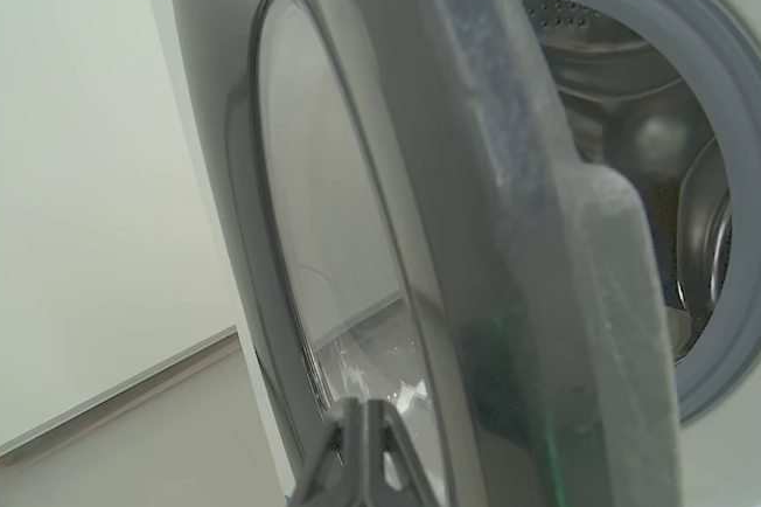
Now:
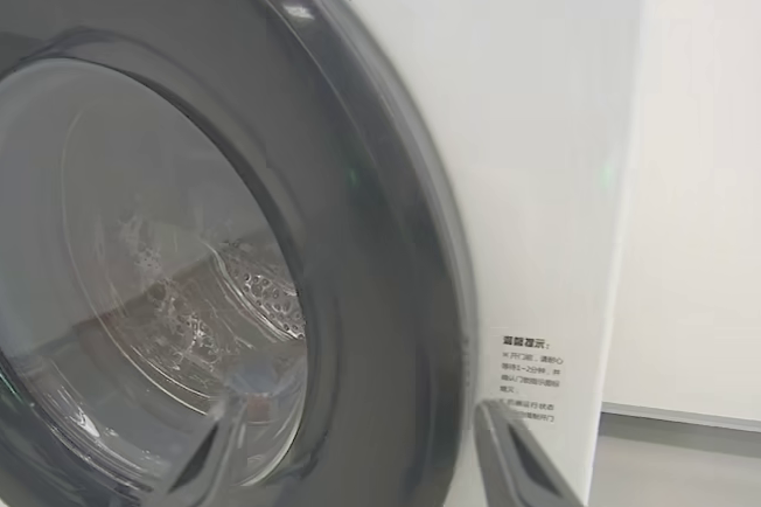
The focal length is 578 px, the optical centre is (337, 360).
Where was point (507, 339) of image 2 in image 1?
out of view
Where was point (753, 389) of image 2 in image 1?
out of view
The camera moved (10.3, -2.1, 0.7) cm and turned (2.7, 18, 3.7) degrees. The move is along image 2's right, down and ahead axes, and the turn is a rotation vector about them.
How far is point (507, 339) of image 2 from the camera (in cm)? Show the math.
Same point in image 1: out of view, so can't triangulate
Depth ≈ 26.7 cm
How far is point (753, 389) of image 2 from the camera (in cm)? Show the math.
Same point in image 1: out of view, so can't triangulate
Depth ≈ 81.7 cm
